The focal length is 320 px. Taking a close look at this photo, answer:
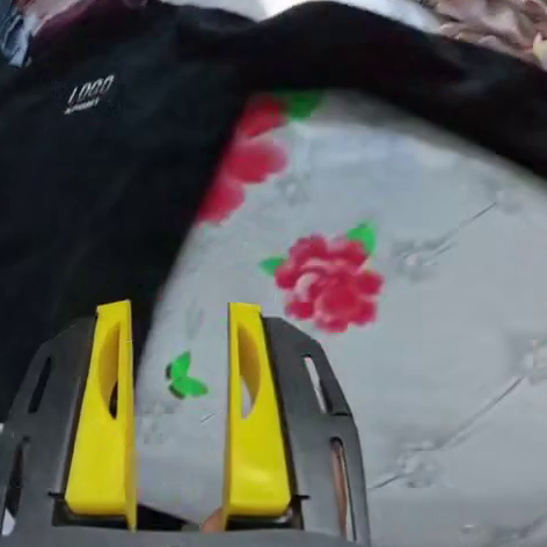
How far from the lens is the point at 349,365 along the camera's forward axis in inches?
8.73

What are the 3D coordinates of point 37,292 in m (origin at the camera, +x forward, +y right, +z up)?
(0.266, -0.234, -0.015)

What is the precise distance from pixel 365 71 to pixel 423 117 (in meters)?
0.071

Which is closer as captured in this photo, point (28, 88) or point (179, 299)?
point (179, 299)

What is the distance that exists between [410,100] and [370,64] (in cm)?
4.9

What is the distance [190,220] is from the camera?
0.915 ft

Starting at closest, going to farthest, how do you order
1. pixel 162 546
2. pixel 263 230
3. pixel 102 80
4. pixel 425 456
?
pixel 162 546 → pixel 425 456 → pixel 263 230 → pixel 102 80

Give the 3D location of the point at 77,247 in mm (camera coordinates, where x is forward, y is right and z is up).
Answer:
(280, -191, 30)

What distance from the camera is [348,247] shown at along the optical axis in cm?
25.7

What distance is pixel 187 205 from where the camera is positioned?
10.90 inches

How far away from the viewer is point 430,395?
0.208 m

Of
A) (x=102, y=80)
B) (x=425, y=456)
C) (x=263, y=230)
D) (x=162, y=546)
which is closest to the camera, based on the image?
(x=162, y=546)

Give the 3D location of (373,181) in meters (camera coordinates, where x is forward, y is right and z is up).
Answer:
(0.278, 0.088, 0.078)

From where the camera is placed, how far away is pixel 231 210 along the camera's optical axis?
11.15 inches

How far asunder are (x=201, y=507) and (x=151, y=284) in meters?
0.179

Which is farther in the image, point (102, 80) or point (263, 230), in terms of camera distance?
point (102, 80)

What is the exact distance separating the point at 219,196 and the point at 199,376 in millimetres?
159

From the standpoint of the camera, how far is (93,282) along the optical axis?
0.849 feet

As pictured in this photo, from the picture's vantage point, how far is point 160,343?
242 millimetres

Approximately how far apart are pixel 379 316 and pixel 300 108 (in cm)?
22.0

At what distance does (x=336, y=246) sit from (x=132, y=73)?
378mm

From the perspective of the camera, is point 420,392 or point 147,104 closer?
point 420,392

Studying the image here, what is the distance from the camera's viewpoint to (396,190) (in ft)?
0.893
